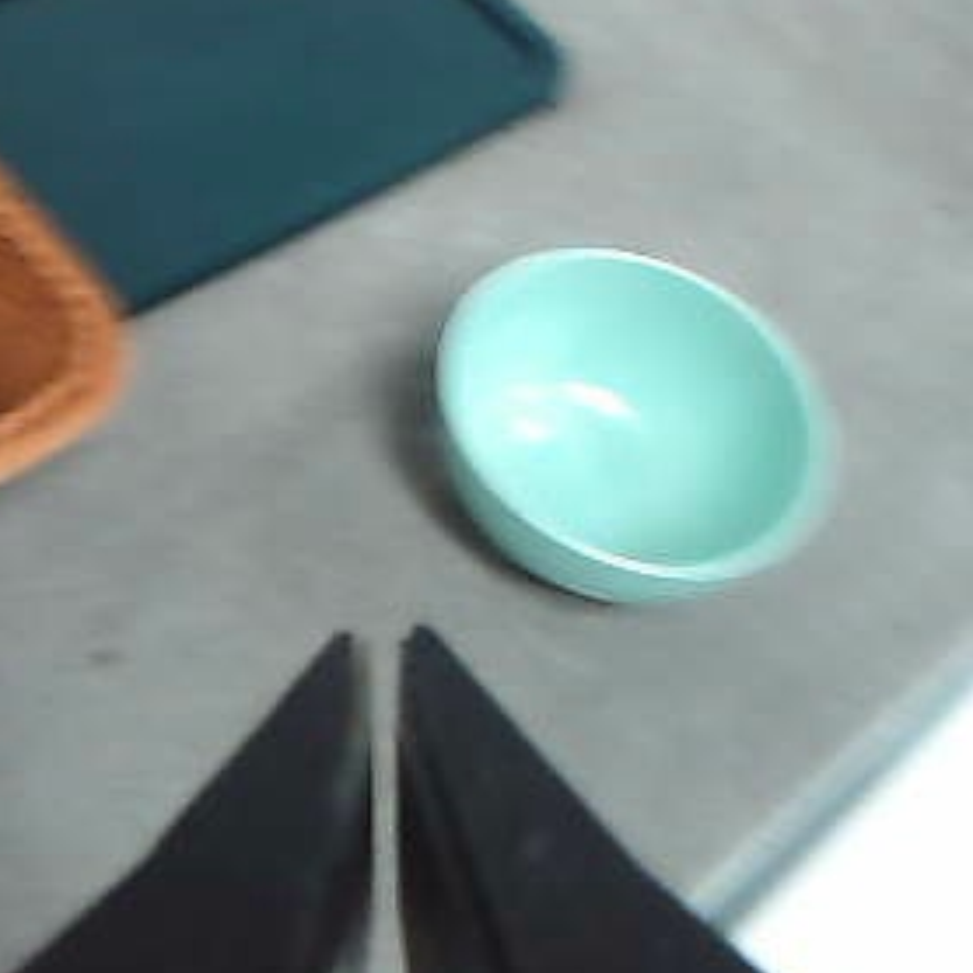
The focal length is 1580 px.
**Question:** Which way should the plate seen at [225, 75] slide to reach the farther side edge of the photo, right or left?
**Answer:** Right

**Question:** From which side should air be blown at the plate seen at [225, 75] to move it away from the photo's middle, right or left?
**Answer:** Right

